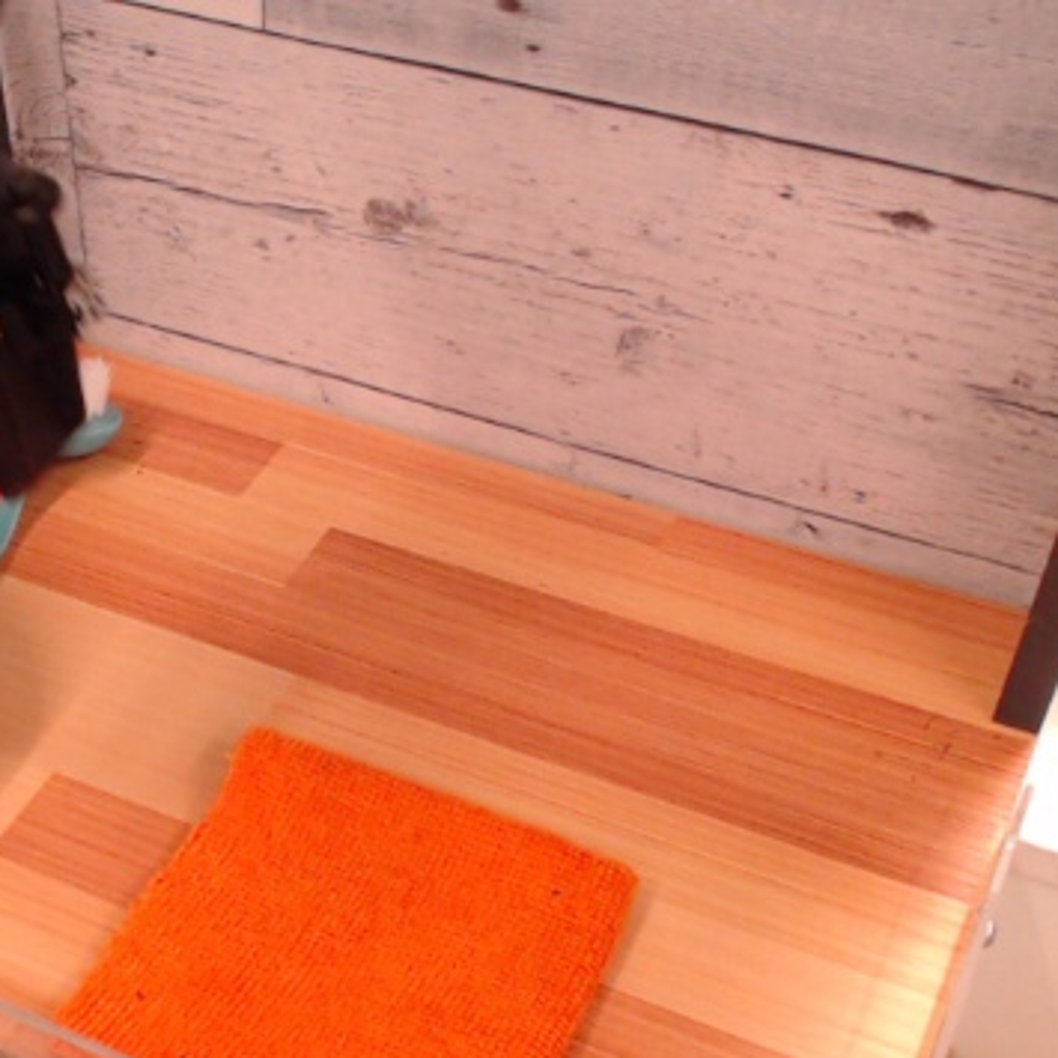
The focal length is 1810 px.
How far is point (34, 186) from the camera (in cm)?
32.8
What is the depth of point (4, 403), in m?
0.352
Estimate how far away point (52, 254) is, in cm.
33.5
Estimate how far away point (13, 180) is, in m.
0.332
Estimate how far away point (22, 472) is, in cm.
36.7
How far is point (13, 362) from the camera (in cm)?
34.8
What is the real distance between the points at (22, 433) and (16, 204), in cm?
5.0
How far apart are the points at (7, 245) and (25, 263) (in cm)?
0.6
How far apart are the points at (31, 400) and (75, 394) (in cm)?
1.1
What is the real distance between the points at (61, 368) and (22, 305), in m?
0.032
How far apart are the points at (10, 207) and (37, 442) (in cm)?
6.0
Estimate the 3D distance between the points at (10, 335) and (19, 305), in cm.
0.6
